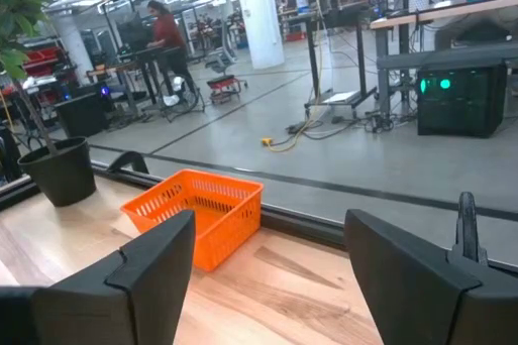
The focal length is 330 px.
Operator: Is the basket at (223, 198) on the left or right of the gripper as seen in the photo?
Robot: left
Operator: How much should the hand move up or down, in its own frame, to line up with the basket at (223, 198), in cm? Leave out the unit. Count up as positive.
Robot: -13.3
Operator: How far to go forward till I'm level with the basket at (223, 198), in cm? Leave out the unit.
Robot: 28.8
